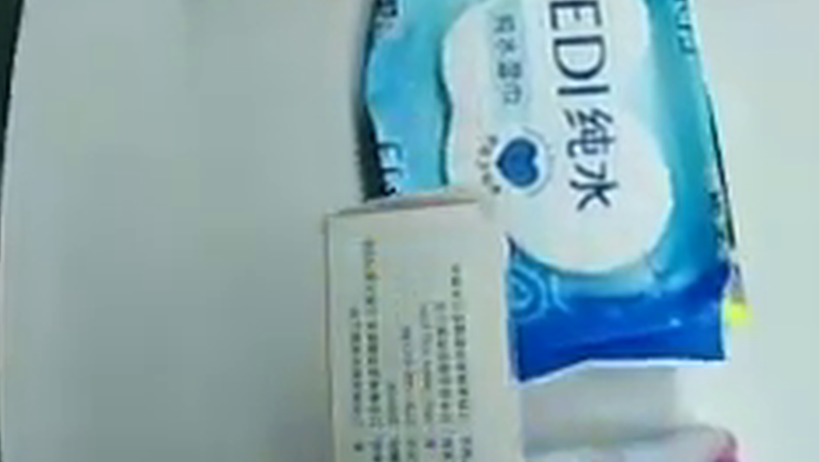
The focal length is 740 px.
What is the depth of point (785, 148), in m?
0.266
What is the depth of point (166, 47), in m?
0.301
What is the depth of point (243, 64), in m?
0.295
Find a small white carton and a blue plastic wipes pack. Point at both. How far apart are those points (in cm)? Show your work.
Small white carton: pixel (428, 442), depth ≈ 10.6 cm
Blue plastic wipes pack: pixel (537, 75), depth ≈ 24.4 cm
Offset in the image plane ≈ 8.6 cm
Depth offset = 24.4 - 10.6 = 13.8 cm
Total distance = √(offset in the image plane² + depth offset²) = √(8.6² + 13.8²) = 16.3 cm
